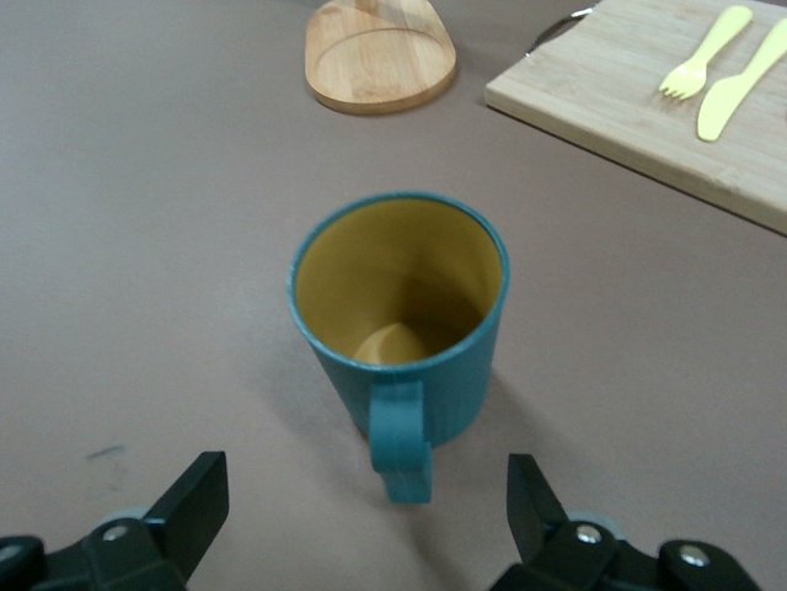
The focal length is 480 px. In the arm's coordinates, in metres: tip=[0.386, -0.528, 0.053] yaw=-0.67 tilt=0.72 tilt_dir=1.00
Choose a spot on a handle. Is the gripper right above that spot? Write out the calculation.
Handle: at (399, 437)
Spot straight below the gripper: (388, 520)
Offset right in the picture: about 0.013 m
Offset up in the picture: about 0.009 m
Picture right, in the arm's axes = (cos(yaw), sin(yaw)) = (cos(-0.67), sin(-0.67)) = (0.784, -0.621)
Picture up, in the arm's axes = (-sin(yaw), cos(yaw)) = (0.621, 0.784)
Move = offset right * picture right + offset up * picture up = 0.013 * (0.784, -0.621) + 0.009 * (0.621, 0.784) = (0.016, -0.001) m
New position = tip + move = (0.386, -0.528) + (0.016, -0.001) = (0.402, -0.529) m
Length of the move = sqrt(0.016^2 + (-0.001)^2) = 0.016 m
Lined up (within 0.02 m)? 0.016 < 0.02, so yes
